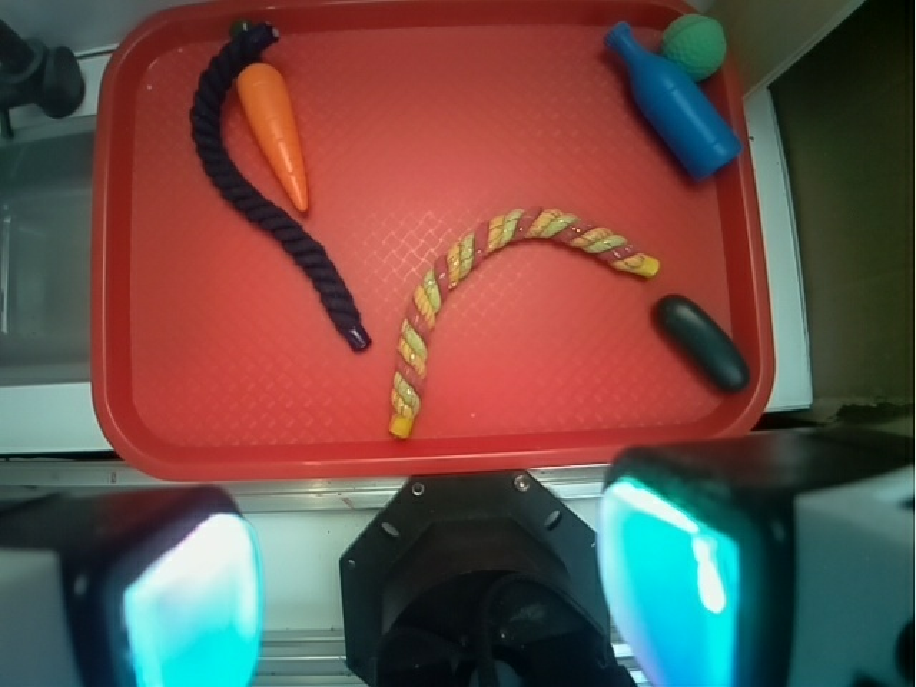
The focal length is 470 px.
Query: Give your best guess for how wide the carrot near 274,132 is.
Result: 2.6 cm
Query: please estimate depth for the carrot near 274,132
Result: 27.4 cm
